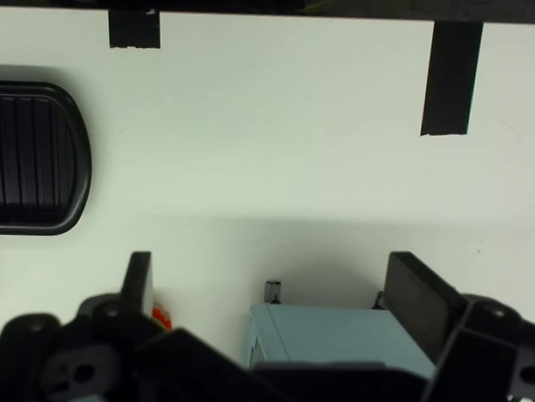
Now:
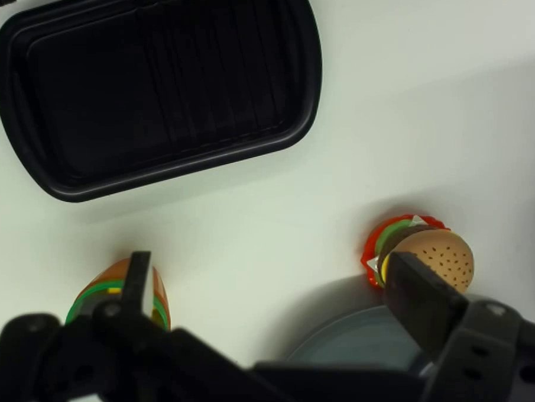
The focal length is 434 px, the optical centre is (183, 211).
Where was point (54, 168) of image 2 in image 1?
out of view
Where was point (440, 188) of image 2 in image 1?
[172, 291]
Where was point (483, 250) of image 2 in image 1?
hidden
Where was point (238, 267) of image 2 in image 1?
[9, 309]
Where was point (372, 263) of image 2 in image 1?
hidden
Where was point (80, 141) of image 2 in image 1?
out of view
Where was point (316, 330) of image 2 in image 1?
hidden
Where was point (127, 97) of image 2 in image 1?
out of view
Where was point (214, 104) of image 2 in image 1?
[10, 185]
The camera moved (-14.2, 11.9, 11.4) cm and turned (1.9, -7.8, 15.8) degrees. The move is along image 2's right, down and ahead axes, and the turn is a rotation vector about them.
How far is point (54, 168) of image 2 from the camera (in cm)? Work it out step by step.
Match in image 1: out of view, so can't triangulate
Depth: about 36.6 cm
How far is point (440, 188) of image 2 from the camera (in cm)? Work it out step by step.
Match in image 1: (172, 291)
Lens distortion: small
Corrected for the turn = (172, 291) rotated by (-1.9, 7.8, -15.8) degrees = (255, 298)
Parallax in x = 255 - 440 = -185 px
Pixels from centre = 255 - 183 = 72 px
Depth = (focal length * move right - pixels from centre * move ahead) / parallax = (434 * (-14.2) - 72 * 11.4) / (-185) = (-6162.8 - 820.8) / (-185) = -6983.6 / (-185) = 37.7 cm
